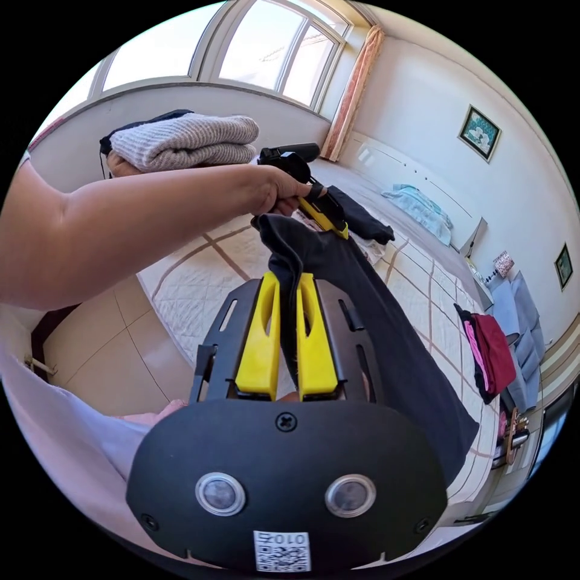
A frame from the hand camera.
Between the surface at (330, 344) and the surface at (405, 222), the greater distance from the camera belongs to the surface at (405, 222).
Seen from the camera, the surface at (420, 211) lies at a depth of 1295 millimetres.
Seen from the camera, the surface at (195, 246) lies at a depth of 355 millimetres.
The surface at (389, 272) has a depth from the camera of 507 millimetres.
